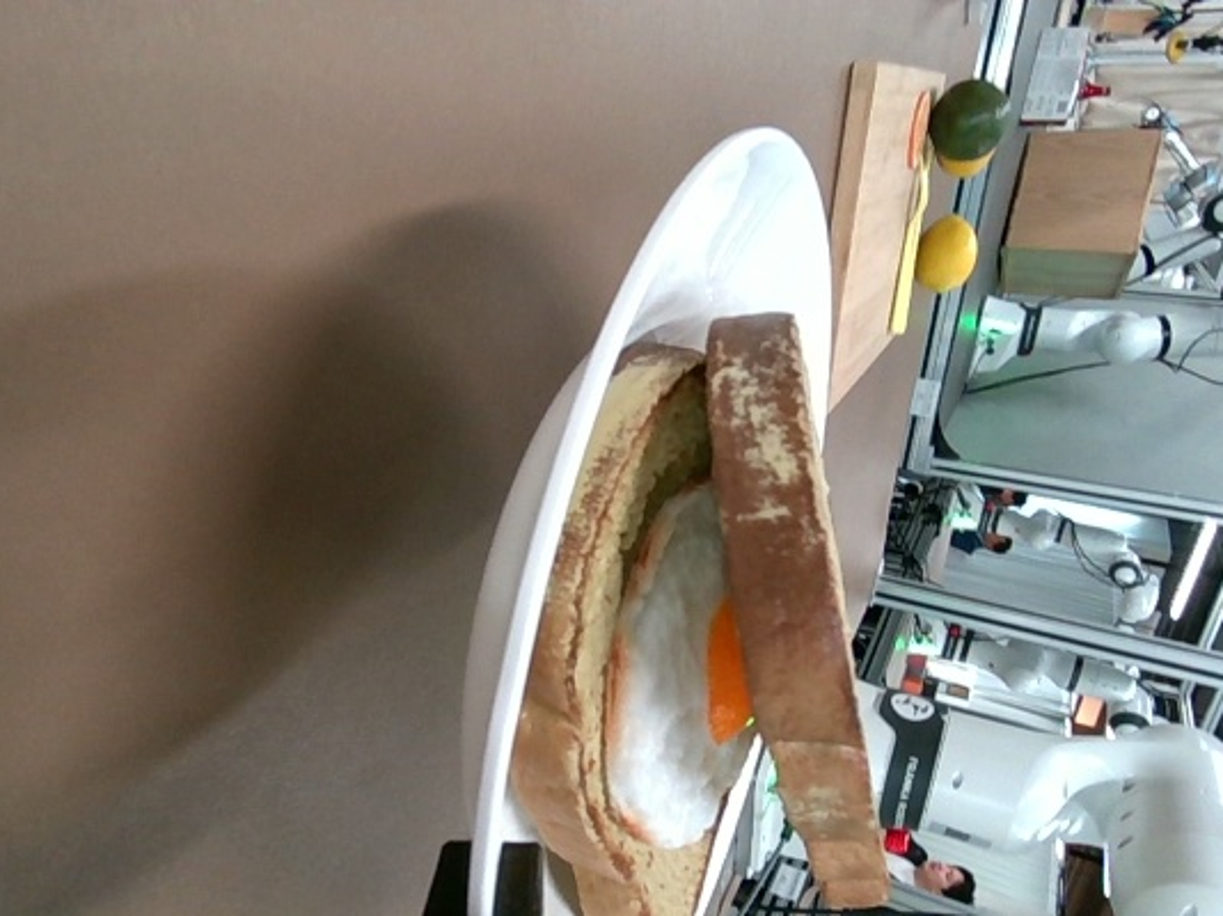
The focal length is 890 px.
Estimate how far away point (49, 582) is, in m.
0.156
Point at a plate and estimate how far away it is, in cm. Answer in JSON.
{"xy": [573, 436], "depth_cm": 13.0}
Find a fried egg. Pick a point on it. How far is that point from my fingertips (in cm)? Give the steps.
Where the fingertips would meet: at (489, 895), depth ≈ 16.4 cm
Fried egg: at (688, 688), depth ≈ 18.6 cm
Forward = object depth - fingertip depth = 18.6 - 16.4 = 2.2 cm
Right of the fingertips ≈ 4.0 cm
Down from the fingertips ≈ -3.5 cm
Straight-line distance = √(forward² + right² + down²) = √(2.2² + 4.0² + (-3.5)²) = 5.8 cm
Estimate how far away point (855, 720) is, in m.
0.165
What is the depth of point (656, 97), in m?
0.329
